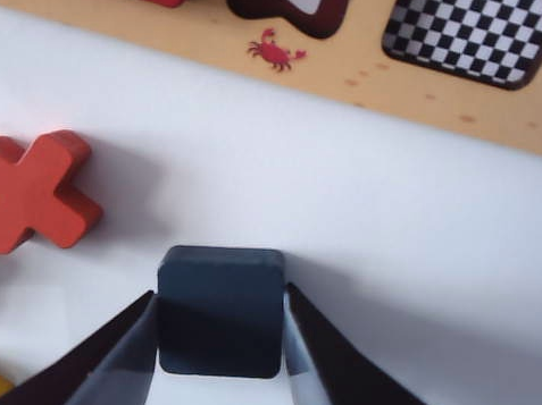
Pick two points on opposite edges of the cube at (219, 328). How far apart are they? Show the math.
True span ≈ 3.0 cm
Endpoints: (217, 376), (223, 247)
Apparent span = √((223 - 217)² + (376 - 247)²) = 129 px
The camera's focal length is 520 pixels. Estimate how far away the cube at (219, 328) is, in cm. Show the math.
Depth = focal length × true span / apparent span = 520 × 3.0 / 129 = 12.1 cm
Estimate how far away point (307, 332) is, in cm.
8.8
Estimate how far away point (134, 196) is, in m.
0.135
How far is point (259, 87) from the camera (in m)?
0.125
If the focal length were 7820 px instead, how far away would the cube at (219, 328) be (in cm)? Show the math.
Depth = focal length × true span / apparent span = 7820 × 3.0 / 129 = 181.9 cm
